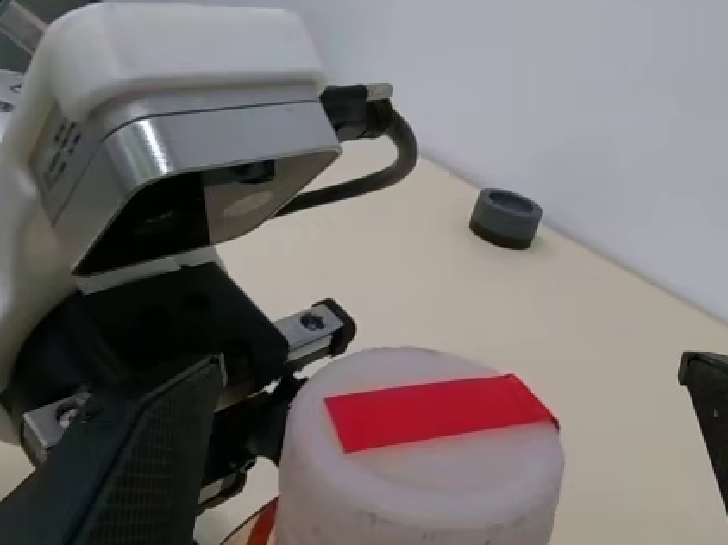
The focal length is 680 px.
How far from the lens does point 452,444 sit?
0.10m

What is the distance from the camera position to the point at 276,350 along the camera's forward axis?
0.15m

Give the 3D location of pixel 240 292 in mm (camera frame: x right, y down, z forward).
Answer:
(-29, 5, 162)

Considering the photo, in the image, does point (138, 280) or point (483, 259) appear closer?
point (138, 280)

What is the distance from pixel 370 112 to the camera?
0.13 metres

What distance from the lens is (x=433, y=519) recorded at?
0.292 ft

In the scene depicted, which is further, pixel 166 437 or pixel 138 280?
pixel 138 280

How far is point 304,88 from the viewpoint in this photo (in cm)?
11.5

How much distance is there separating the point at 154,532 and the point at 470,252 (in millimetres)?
566

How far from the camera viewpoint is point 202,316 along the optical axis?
154mm

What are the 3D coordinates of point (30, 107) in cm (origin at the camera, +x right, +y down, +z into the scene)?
(-5.2, -2.5, 10.7)

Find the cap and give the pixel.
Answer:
(420,475)

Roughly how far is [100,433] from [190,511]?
0.02 meters

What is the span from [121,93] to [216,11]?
24 millimetres

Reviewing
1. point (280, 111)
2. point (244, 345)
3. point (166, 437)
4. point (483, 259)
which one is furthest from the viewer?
point (483, 259)

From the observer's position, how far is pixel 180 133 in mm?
99

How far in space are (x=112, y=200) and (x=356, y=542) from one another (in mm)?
60

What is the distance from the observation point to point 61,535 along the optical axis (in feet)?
0.19
